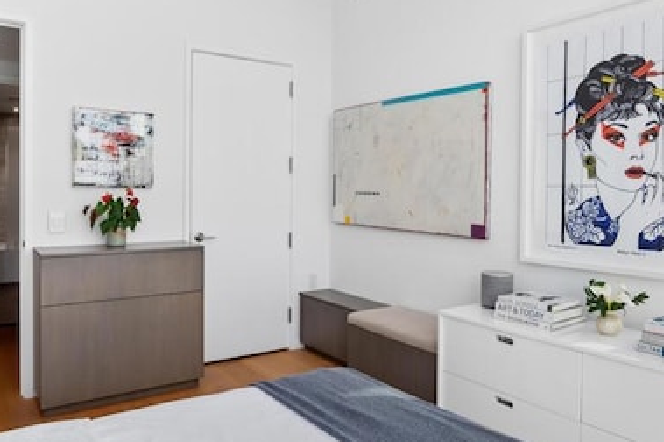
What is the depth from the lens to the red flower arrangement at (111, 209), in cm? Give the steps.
Edges: (82, 212), (141, 212)
Real span across the view ≈ 36.3 cm
Span in the image = 141 - 82 = 59 px
Focal length ≈ 550 px
Distance = focal length * real span / span in the image = 550 * 36.3 / 59 = 338.4 cm
